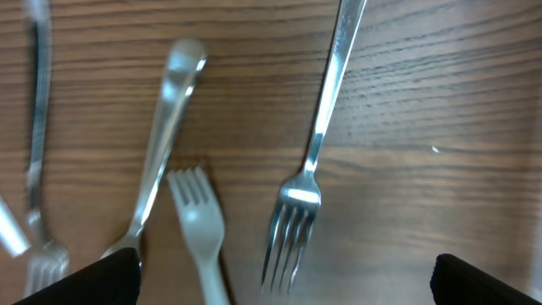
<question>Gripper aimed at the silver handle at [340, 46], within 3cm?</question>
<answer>Nope.</answer>
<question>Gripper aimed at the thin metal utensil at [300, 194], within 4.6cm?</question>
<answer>Yep.</answer>
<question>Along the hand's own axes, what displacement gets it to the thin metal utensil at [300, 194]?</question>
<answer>Right 0.8cm, down 2.4cm, forward 7.6cm.</answer>
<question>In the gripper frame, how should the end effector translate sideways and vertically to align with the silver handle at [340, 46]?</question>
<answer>Right 2.9cm, up 5.5cm.</answer>
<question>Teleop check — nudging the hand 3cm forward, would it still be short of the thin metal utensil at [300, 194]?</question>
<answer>Yep.</answer>
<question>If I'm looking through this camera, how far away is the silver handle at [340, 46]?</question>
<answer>15.6cm.</answer>
